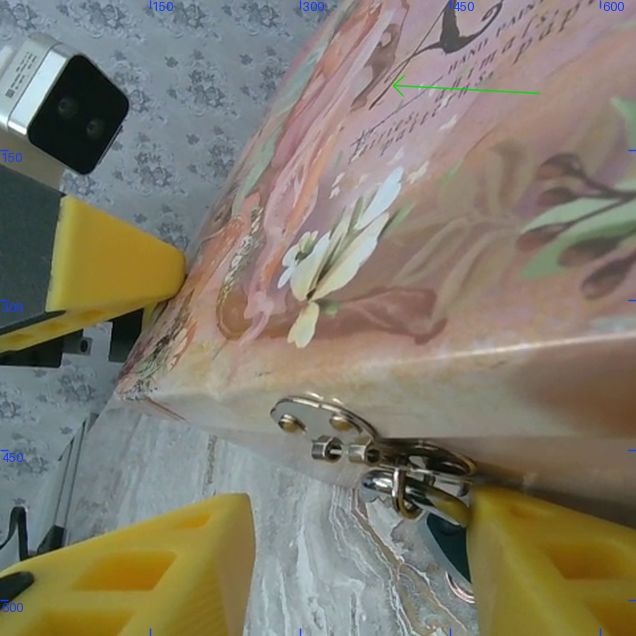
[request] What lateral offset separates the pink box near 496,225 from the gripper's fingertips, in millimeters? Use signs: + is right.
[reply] +14
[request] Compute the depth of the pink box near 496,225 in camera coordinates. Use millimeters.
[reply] 54
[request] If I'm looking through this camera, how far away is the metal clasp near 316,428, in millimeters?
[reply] 85
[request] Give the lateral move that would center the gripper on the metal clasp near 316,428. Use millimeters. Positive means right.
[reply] -7
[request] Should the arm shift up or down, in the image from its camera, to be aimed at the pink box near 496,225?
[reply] up
